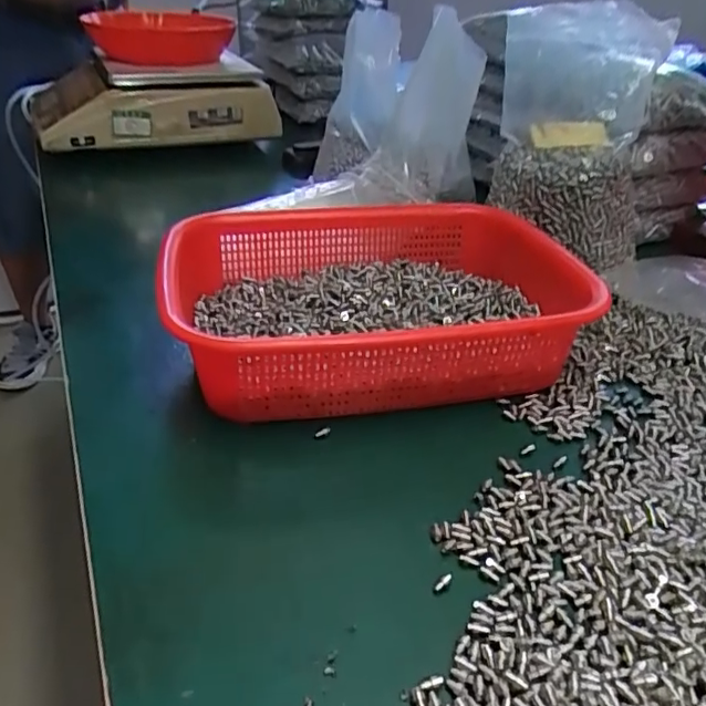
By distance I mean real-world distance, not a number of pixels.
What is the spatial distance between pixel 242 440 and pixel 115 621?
13.4cm

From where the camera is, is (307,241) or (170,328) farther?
(307,241)

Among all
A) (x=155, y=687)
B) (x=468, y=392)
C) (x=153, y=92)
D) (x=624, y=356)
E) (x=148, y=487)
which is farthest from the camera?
(x=153, y=92)

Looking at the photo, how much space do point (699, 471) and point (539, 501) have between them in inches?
4.10

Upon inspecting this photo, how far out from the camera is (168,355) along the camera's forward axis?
453mm

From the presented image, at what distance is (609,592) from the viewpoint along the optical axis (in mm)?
287

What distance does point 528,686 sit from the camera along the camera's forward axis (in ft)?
0.804

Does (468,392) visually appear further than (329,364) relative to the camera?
Yes

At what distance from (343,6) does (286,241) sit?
826 millimetres

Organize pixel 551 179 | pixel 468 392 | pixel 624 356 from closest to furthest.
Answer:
pixel 468 392 → pixel 624 356 → pixel 551 179

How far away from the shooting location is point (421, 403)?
0.404 metres

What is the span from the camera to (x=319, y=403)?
14.96 inches

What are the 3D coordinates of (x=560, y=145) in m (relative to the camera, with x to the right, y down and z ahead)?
(0.180, -0.180, 0.535)

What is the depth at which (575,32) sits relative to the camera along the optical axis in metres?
0.545

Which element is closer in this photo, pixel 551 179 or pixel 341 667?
pixel 341 667

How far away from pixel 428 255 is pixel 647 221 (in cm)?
25.4

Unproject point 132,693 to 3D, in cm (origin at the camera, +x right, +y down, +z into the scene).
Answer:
(-8.8, 13.5, 24.6)

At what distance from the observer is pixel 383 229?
52.6cm

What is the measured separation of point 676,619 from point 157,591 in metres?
0.237

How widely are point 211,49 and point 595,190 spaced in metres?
0.709

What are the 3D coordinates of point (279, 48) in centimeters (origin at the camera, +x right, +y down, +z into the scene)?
(-15.2, -62.8, 127.4)

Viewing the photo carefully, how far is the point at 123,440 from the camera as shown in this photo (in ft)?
1.249

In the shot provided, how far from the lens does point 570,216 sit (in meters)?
0.524
